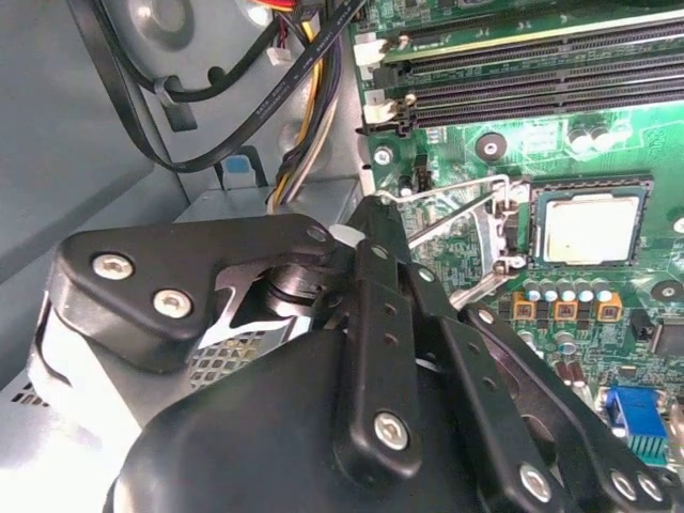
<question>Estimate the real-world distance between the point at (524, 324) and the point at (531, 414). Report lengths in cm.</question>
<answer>Somewhere around 13.0 centimetres.</answer>
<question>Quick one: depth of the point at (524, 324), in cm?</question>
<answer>Approximately 21.9 centimetres.</answer>
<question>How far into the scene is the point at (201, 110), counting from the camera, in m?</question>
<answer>Roughly 0.202 metres.</answer>
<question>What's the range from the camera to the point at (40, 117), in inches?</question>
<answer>Depth: 6.0 inches.</answer>
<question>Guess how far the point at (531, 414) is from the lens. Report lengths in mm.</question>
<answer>Around 99 millimetres.</answer>
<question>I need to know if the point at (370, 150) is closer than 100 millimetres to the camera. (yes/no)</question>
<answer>no</answer>
